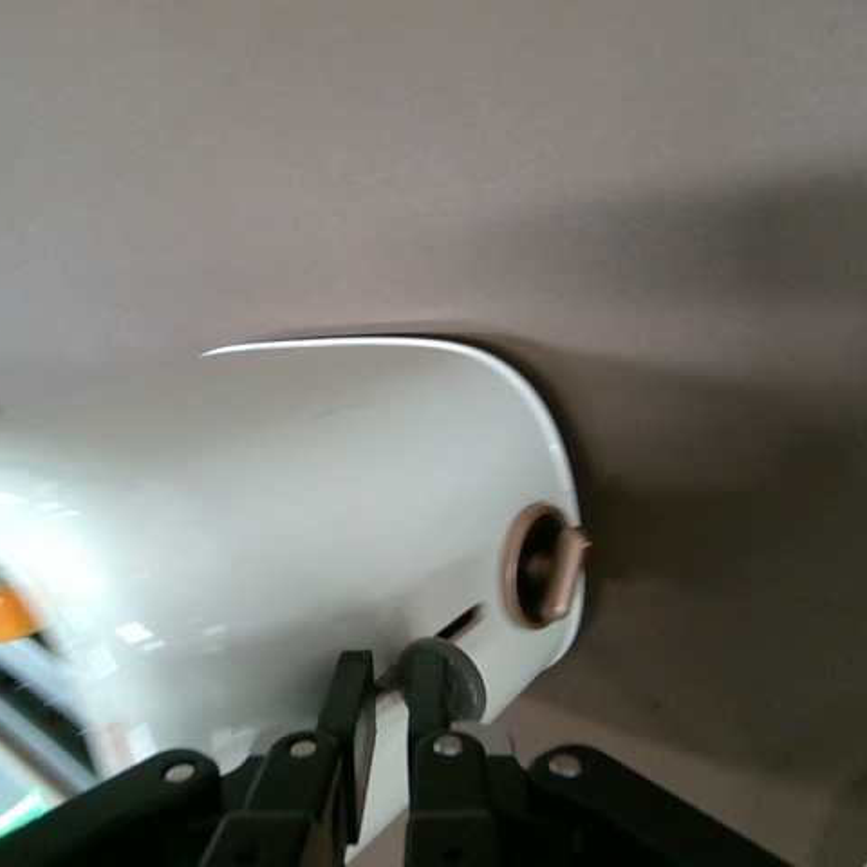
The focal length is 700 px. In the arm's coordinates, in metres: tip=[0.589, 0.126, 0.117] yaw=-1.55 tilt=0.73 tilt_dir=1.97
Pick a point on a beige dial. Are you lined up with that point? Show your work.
Beige dial: at (550, 571)
Spot straight below the gripper: (575, 535)
Error right in the image ≈ -0.004 m
Error up in the image ≈ -0.011 m
Image right, in the arm's axes = (cos(yaw), sin(yaw)) = (cos(-1.55), sin(-1.55)) = (0.021, -1.000)
Image up, in the arm's axes = (-sin(yaw), cos(yaw)) = (1.000, 0.021)
Move = error right × image right + error up × image up = -0.004 × (0.021, -1.000) + (-0.011) × (1.000, 0.021) = (-0.011, 0.004) m
Goal = tip + move = (0.589, 0.126) + (-0.011, 0.004) = (0.578, 0.130) m
Length of the move = √((-0.011)² + 0.004²) = 0.012 m
Lined up (within 0.02 m)? 0.012 < 0.02, so yes
